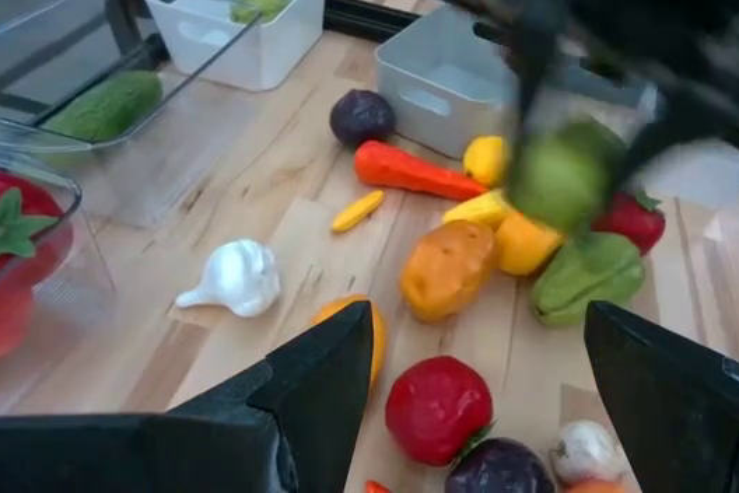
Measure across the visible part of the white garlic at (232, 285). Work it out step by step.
True span ≈ 5.1 cm
Opposite edges: (206, 265), (265, 310)
Apparent span = √((265 - 206)² + (310 - 265)²) = 74 px
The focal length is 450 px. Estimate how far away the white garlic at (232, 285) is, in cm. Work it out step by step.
Depth = focal length · true span / apparent span = 450 · 5.1 / 74 = 31.0 cm
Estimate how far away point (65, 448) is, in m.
0.036
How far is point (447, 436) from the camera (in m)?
0.258
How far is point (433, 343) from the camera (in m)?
0.355
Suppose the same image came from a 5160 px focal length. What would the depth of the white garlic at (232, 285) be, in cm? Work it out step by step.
Depth = focal length · true span / apparent span = 5160 · 5.1 / 74 = 355.6 cm
